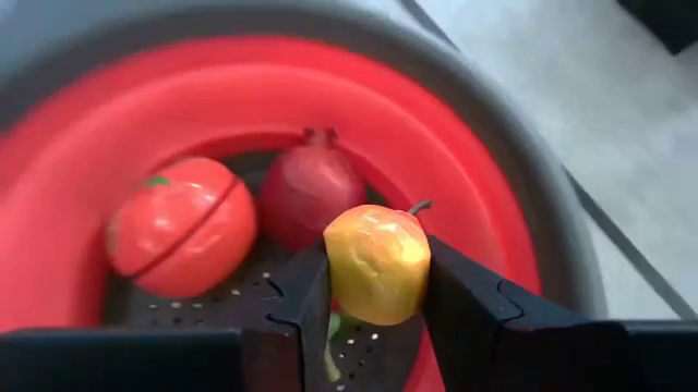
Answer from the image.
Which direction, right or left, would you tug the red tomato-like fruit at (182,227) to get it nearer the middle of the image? right
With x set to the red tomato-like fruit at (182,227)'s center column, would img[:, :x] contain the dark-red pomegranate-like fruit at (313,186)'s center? no
